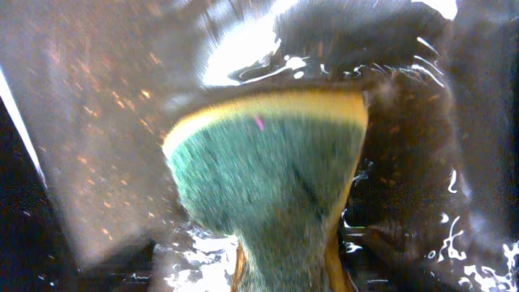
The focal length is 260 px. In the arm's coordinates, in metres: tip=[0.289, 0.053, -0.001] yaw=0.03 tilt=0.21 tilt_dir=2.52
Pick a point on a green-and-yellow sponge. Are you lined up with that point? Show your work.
Green-and-yellow sponge: pixel (268, 178)
Going straight down, the gripper lands at: (256, 241)
Offset right in the image ≈ 0.006 m
Offset up in the image ≈ 0.030 m
Image right, in the arm's axes = (cos(yaw), sin(yaw)) = (cos(0.03), sin(0.03)) = (1.000, 0.030)
Image up, in the arm's axes = (-sin(yaw), cos(yaw)) = (-0.030, 1.000)
Move = offset right · image right + offset up · image up = 0.006 · (1.000, 0.030) + 0.030 · (-0.030, 1.000) = (0.005, 0.030) m
New position = tip + move = (0.289, 0.053) + (0.005, 0.030) = (0.294, 0.083) m
Distance to move = √(0.005² + 0.030²) = 0.030 m
Lined up (within 0.02 m)? 0.030 ≥ 0.02, so no
